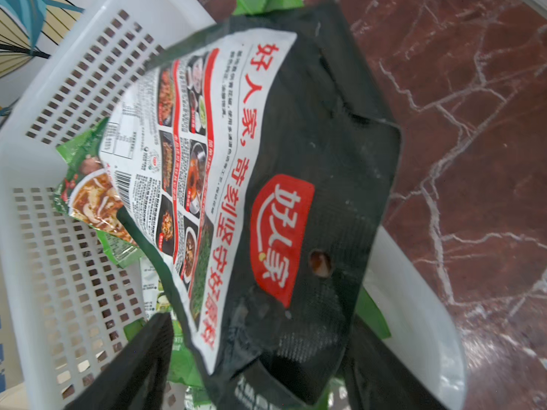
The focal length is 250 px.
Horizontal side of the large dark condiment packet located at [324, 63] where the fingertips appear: left
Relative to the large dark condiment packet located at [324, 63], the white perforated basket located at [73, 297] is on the left in the image.
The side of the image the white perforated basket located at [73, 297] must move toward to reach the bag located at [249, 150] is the right.
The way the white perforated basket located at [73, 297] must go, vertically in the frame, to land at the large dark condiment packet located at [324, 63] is up.
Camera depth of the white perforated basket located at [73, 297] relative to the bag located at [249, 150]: farther.
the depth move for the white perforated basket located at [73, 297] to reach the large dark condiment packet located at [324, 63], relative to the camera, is closer
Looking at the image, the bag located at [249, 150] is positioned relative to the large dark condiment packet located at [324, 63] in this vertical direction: down.
